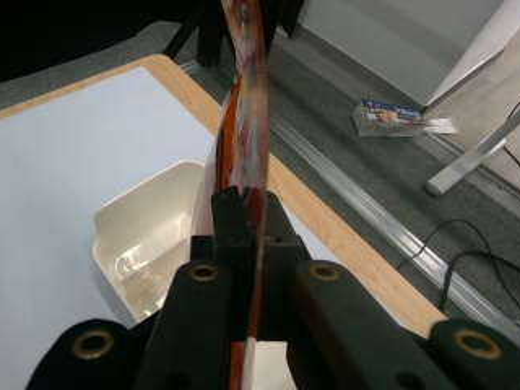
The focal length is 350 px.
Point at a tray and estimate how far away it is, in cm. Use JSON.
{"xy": [147, 236], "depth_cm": 41.4}
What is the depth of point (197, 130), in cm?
53.0
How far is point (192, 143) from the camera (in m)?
0.515
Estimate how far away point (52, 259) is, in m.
0.399
